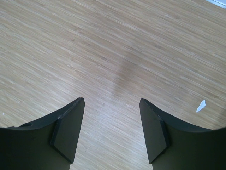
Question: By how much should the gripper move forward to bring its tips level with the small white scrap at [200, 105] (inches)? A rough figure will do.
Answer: 3 inches

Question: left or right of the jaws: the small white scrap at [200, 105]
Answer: Right

